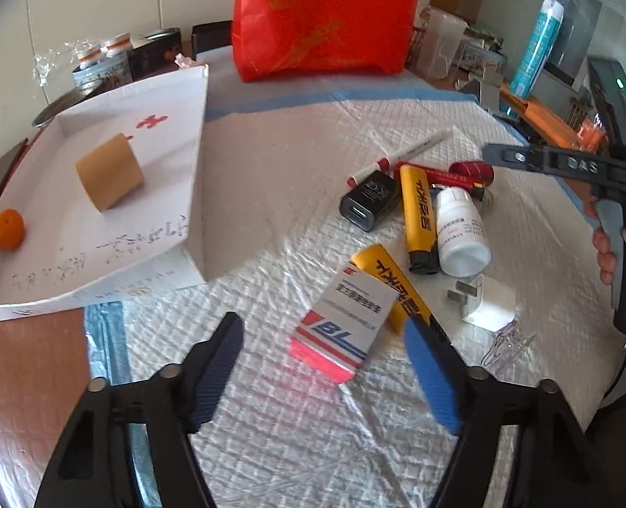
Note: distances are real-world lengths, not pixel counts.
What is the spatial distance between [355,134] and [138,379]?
27.4cm

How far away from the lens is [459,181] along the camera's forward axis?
19.0 centimetres

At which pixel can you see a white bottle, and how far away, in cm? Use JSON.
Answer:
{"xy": [462, 232], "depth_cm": 15.1}

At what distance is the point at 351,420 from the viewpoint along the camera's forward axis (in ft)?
0.39

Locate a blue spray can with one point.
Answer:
(537, 45)

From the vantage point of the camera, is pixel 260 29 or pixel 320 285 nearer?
pixel 320 285

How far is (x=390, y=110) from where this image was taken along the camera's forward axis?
301 millimetres

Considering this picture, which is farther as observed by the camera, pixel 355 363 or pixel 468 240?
pixel 468 240

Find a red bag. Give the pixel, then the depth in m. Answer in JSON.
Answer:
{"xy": [326, 19], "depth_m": 0.259}

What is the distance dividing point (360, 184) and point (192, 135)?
0.18 metres

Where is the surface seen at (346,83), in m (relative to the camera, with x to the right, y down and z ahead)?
(0.047, -0.246, 0.339)

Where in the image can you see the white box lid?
[193,161]

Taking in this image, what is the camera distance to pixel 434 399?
0.07 meters

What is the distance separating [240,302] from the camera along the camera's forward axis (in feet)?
0.50

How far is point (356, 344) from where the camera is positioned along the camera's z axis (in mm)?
112

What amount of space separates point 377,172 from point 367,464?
190 mm

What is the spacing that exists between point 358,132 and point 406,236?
0.472 feet

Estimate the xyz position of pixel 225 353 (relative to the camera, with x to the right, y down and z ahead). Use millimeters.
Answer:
(-31, 35, 89)

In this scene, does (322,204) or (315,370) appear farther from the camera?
(322,204)

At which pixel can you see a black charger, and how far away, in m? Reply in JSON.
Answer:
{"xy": [368, 208], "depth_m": 0.175}

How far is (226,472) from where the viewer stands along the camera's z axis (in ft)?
0.32

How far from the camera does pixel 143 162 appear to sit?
0.700 feet

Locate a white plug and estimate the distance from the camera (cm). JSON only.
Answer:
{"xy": [488, 301], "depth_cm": 13.5}
